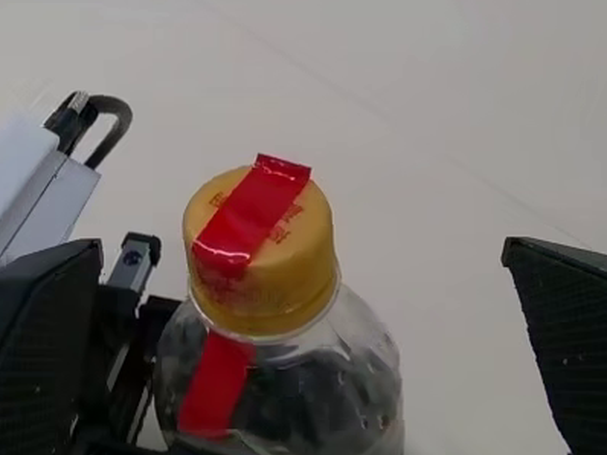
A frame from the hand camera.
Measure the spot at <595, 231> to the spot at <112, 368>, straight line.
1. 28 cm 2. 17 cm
1
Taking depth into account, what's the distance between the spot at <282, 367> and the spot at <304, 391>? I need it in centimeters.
1 cm
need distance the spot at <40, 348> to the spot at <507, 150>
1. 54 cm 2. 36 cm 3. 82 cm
2
